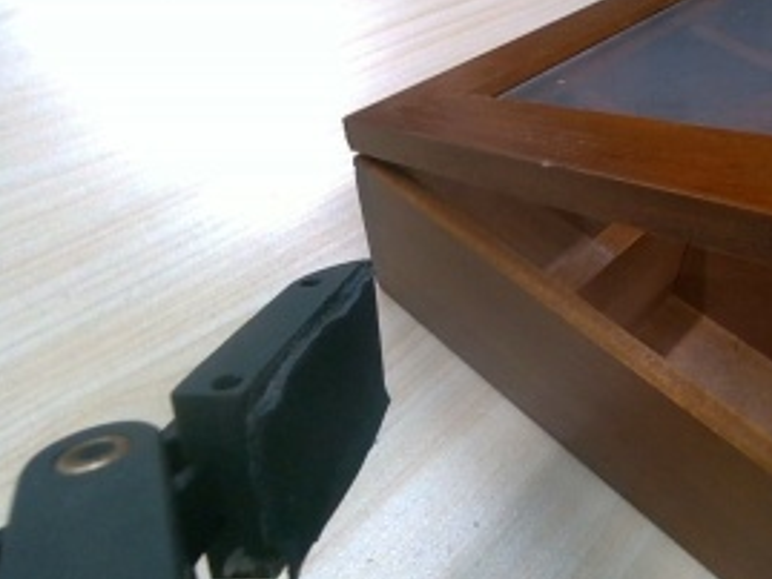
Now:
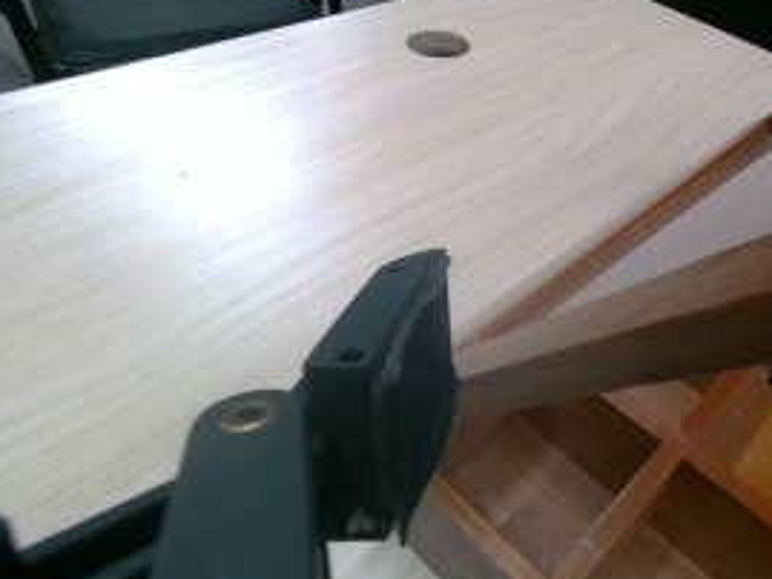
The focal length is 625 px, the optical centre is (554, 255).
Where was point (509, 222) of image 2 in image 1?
[517, 33]
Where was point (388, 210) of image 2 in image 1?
[385, 23]
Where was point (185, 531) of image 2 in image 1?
on the gripper
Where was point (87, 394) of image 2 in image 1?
[61, 178]
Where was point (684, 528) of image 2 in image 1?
[714, 283]
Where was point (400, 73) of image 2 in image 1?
out of view
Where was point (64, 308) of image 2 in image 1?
[37, 105]
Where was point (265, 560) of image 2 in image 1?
on the gripper
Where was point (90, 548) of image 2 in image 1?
on the gripper
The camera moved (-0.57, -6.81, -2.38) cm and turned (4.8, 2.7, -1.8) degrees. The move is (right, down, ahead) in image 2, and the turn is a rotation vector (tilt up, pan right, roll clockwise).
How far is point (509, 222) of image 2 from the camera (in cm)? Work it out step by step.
Match in image 1: (517, 33)
Lens distortion: small
Corrected for the turn = (517, 33) rotated by (-4.8, -2.7, 1.8) degrees = (495, 88)
Disparity in y = 88 − 222 = -134 px
Pixels from centre = 88 − 255 = -167 px
Depth = (focal length × move down − pixels from centre × move ahead) / disparity = (625 × (-6.81) − (-167) × (-2.38)) / (-134) = (-4256.25 − 397.46) / (-134) = -4653.71 / (-134) = 34.7 cm
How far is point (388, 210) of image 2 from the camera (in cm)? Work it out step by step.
Match in image 1: (385, 23)
Lens distortion: small
Corrected for the turn = (385, 23) rotated by (-4.8, -2.7, 1.8) degrees = (365, 73)
Disparity in y = 73 − 210 = -137 px
Pixels from centre = 73 − 255 = -182 px
Depth = (focal length × move down − pixels from centre × move ahead) / disparity = (625 × (-6.81) − (-182) × (-2.38)) / (-137) = (-4256.25 − 433.16) / (-137) = -4689.41 / (-137) = 34.2 cm
